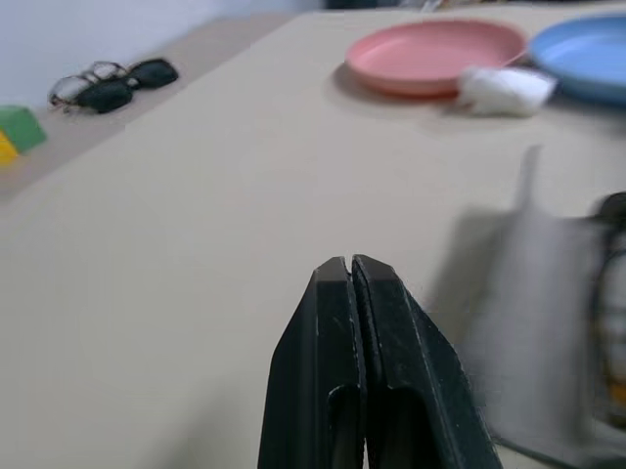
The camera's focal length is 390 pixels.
[request] From the point at (89, 71), how far is the point at (498, 211)?
A: 62.8cm
B: 130.2cm
[reply] A
[request] Tell me the distance from the viewpoint to the point at (623, 412).
A: 14.5cm
B: 20.6cm
[reply] A
[request] Camera-to-point at (542, 425) range?
A: 14.7cm
B: 23.4cm
C: 9.2cm
D: 5.8cm
[reply] A
[request] What's the distance from my viewpoint to the point at (89, 71)?
A: 59.1cm
B: 32.6cm
[reply] A
[request] Find the distance between the point at (406, 351) and the point at (623, 412).
A: 14.1cm
B: 6.6cm
[reply] A
[request] Give me the range from the camera to the point at (498, 211).
A: 14.6cm
B: 66.9cm
C: 24.2cm
D: 40.3cm
[reply] C
[request] How far is the point at (406, 351) from me, looking through this camera?
A: 13.4cm
B: 6.2cm
[reply] B
